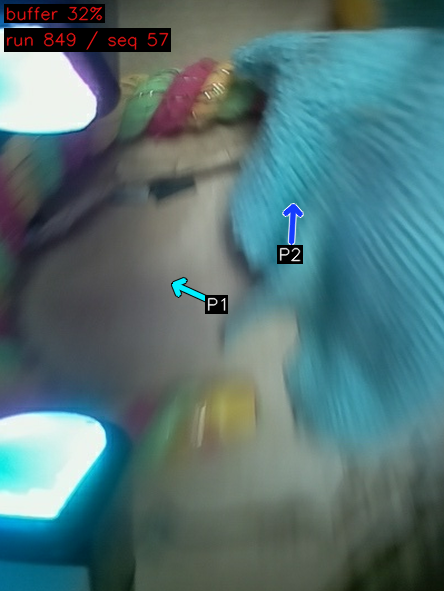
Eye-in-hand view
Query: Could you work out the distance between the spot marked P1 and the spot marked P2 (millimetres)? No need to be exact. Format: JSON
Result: {"answer_mm": 49}
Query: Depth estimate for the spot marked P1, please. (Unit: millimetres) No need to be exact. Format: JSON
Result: {"answer_mm": 110}
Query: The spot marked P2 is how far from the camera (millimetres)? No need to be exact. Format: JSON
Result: {"answer_mm": 74}
